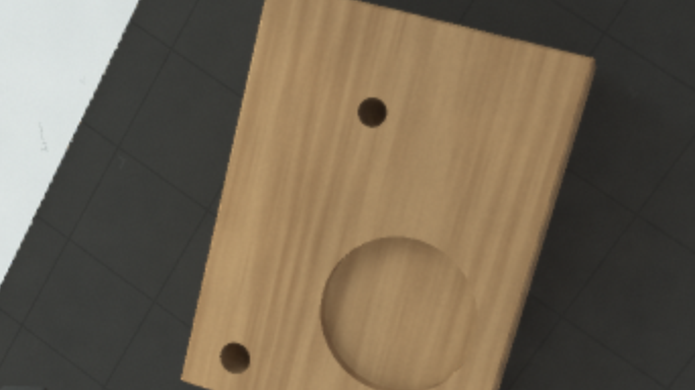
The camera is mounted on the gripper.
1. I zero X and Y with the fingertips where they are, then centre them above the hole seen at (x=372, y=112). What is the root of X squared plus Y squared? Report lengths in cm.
Roughly 4.5 cm
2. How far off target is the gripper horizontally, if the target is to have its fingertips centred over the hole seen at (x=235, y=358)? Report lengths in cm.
Roughly 2.7 cm
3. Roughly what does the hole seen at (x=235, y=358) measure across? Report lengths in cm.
Roughly 0.6 cm
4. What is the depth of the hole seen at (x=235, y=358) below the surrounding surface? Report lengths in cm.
Roughly 1.1 cm
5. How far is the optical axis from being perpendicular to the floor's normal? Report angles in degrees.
Roughly 74°
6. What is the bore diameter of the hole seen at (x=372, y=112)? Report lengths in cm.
Roughly 0.6 cm
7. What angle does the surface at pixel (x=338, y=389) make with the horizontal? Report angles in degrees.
Roughly 0°
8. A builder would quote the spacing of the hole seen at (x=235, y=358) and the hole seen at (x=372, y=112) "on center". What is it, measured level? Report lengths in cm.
Roughly 5.5 cm
